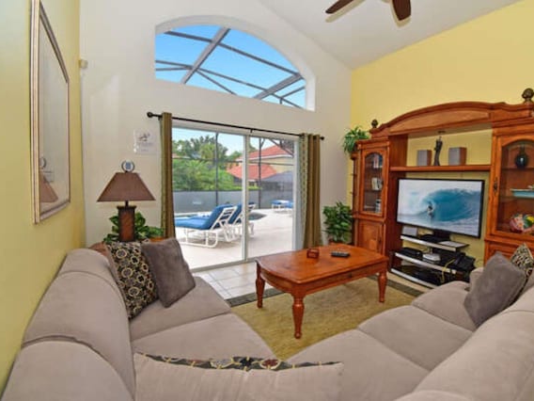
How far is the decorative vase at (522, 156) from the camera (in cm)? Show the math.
Endpoints: (521, 146), (521, 169)
True size: about 21.6 cm
Size in pixels = 169 - 146 = 23 px
Focal length: about 290 px
Depth = focal length * true size / size in pixels = 290 * 21.6 / 23 = 272.3 cm
